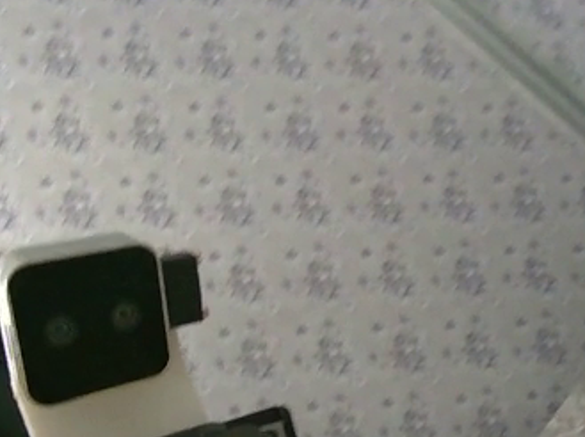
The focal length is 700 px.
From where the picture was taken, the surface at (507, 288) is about 31.9 inches away.
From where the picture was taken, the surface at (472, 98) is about 33.1 inches away.
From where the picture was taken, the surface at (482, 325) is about 31.6 inches away.
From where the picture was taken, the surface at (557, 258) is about 32.3 inches away.
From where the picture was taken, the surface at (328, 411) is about 30.6 inches away.
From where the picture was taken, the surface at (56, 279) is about 7.5 inches away.
